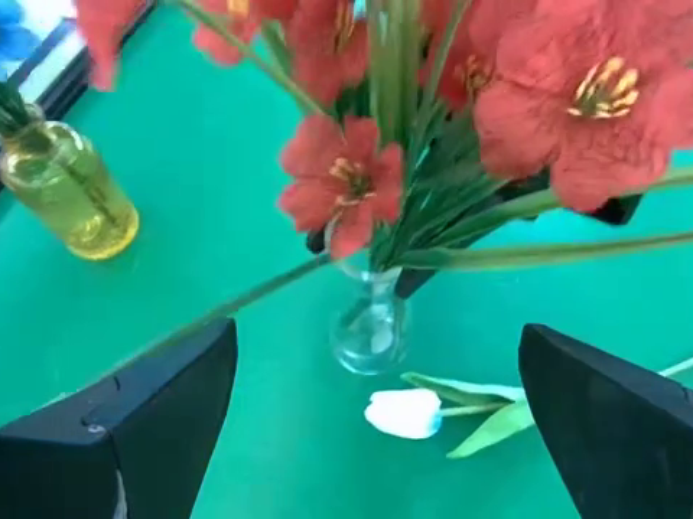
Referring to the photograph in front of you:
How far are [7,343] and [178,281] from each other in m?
0.139

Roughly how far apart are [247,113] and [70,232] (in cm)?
21.5

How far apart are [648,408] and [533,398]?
3.0 cm

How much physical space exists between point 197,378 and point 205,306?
28.6 cm

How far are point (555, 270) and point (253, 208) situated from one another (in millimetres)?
261

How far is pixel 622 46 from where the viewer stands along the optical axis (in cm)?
9.0

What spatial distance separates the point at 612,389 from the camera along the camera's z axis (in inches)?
2.99

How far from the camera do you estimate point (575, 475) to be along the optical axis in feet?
0.283

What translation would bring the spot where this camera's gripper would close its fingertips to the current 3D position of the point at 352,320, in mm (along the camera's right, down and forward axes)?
(0, 25, 240)

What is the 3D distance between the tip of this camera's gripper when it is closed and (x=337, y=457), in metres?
0.233

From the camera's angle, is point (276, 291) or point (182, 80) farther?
point (182, 80)

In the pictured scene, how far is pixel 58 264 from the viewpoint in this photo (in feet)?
1.267

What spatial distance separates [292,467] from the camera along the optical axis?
1.014 ft

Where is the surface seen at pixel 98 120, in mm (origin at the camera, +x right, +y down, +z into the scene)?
(-259, -146, 475)

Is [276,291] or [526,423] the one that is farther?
[276,291]

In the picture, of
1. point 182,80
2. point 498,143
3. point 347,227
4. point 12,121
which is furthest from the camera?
point 182,80

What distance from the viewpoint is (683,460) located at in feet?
0.208

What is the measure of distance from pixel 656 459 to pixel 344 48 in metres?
0.111

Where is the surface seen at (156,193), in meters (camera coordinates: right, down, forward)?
(-0.176, -0.061, 0.425)

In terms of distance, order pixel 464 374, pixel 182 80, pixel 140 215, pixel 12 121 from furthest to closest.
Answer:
1. pixel 182 80
2. pixel 140 215
3. pixel 464 374
4. pixel 12 121

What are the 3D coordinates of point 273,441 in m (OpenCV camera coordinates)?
(-0.050, 0.126, 0.317)

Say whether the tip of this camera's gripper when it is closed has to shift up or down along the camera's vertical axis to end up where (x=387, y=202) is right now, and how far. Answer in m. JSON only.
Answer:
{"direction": "up", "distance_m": 0.036}

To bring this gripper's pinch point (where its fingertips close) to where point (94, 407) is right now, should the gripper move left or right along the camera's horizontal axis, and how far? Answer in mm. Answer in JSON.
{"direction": "left", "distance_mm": 41}

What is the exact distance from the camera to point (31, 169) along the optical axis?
0.990ft

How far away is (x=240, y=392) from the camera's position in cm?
33.3

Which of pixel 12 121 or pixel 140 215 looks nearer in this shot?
pixel 12 121

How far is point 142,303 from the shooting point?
368 millimetres
